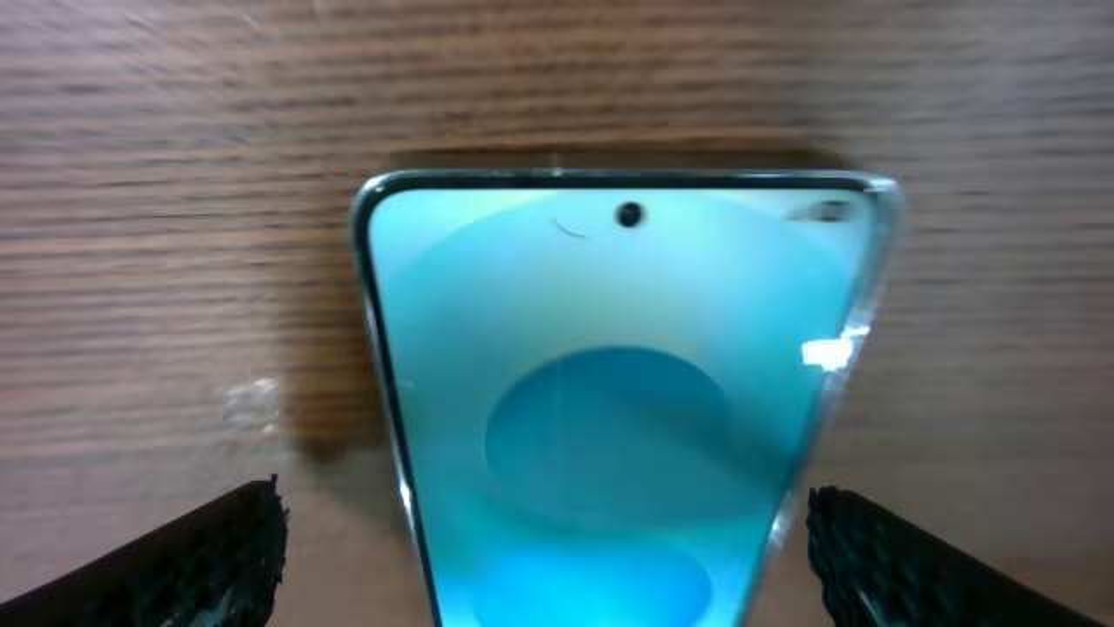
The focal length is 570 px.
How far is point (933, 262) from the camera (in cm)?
9.1
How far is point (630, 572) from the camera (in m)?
0.11
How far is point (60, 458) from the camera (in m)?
0.10
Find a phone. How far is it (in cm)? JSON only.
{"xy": [620, 312], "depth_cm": 8.1}
